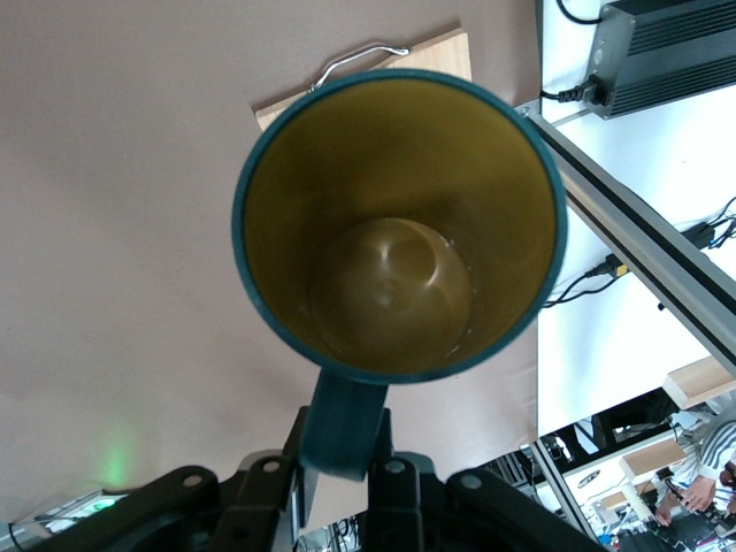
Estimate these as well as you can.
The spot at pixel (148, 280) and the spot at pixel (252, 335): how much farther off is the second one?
The difference in camera distance, the spot at pixel (252, 335) minus the spot at pixel (148, 280), is 13.3 centimeters.
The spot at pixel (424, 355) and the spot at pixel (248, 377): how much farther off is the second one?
The difference in camera distance, the spot at pixel (248, 377) minus the spot at pixel (424, 355), is 62.6 centimeters.
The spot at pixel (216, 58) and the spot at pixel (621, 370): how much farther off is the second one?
The difference in camera distance, the spot at pixel (621, 370) minus the spot at pixel (216, 58), is 84.7 centimeters.
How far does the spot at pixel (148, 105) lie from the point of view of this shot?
The spot at pixel (148, 105) sits 44.3 centimeters from the camera.
